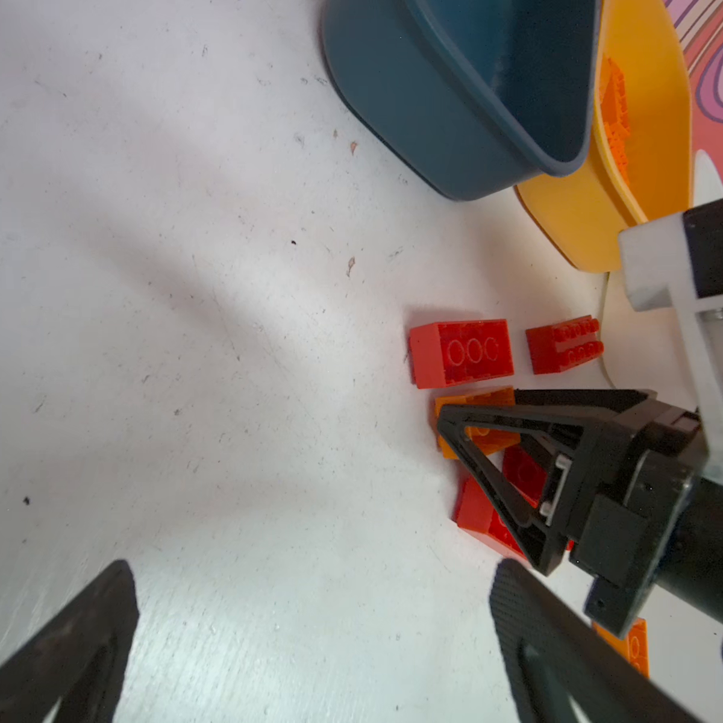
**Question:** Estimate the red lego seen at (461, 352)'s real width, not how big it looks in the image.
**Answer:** ~31 mm

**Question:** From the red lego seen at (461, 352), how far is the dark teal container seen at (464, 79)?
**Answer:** ~120 mm

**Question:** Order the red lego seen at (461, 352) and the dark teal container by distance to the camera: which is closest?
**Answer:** The dark teal container

